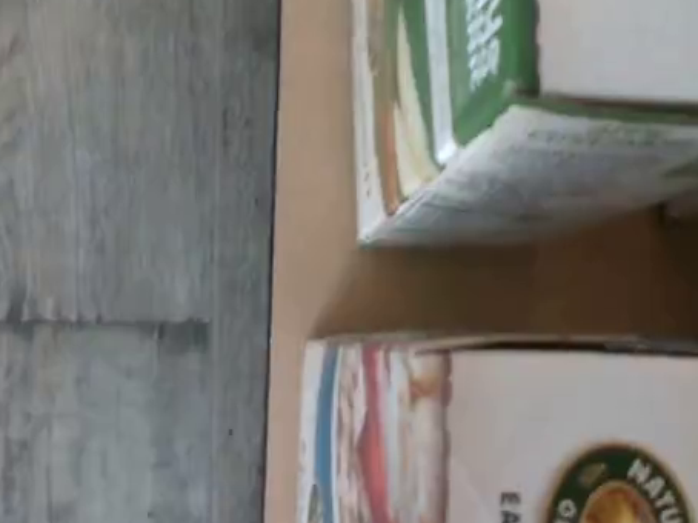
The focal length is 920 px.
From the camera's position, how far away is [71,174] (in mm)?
403

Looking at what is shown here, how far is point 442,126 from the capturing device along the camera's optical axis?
168 millimetres

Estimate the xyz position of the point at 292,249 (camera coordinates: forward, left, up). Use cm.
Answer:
(32.6, 2.0, 0.4)

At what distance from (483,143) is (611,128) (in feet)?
0.08

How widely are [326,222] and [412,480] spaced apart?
8.17 inches

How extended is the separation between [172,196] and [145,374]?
3.04 inches

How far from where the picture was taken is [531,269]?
0.33m

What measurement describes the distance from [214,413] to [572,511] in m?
0.29

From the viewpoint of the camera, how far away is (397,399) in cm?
13.5

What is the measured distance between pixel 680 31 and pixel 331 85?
21.2 centimetres

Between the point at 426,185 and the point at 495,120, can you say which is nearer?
the point at 495,120

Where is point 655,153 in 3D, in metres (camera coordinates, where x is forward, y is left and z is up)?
(0.151, -0.050, 0.018)

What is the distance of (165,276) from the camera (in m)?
0.40

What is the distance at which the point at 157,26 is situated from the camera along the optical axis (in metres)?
0.41

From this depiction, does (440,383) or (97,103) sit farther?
(97,103)

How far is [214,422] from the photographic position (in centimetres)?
39.5

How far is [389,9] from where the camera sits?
0.22 meters

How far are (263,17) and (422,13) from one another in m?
0.25

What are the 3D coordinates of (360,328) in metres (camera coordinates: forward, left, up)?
(0.322, -0.004, -0.023)

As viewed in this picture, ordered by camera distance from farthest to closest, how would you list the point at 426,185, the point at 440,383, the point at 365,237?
the point at 365,237, the point at 426,185, the point at 440,383

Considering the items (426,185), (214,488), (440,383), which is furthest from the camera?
(214,488)

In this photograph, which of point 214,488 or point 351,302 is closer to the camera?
point 351,302

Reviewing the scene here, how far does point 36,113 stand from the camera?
405 mm
